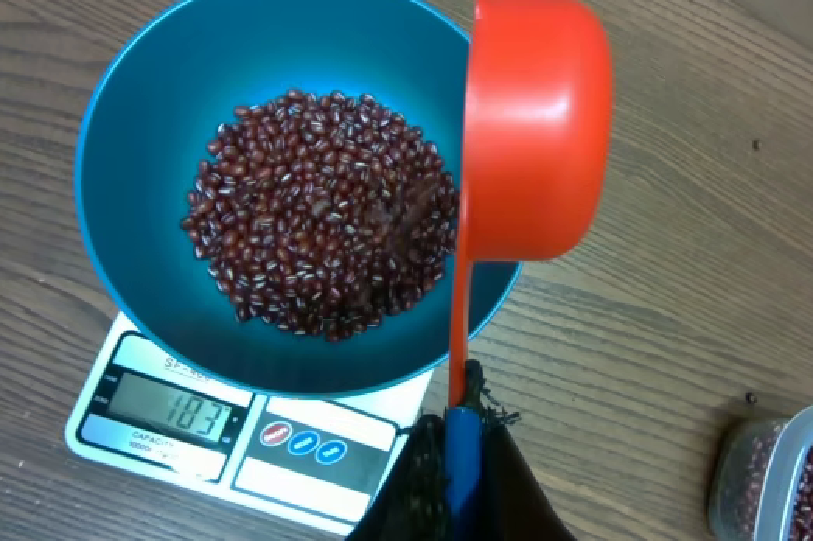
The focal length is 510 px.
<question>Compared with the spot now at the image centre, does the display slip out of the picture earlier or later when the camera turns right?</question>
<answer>earlier</answer>
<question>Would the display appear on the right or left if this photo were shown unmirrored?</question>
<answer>left</answer>
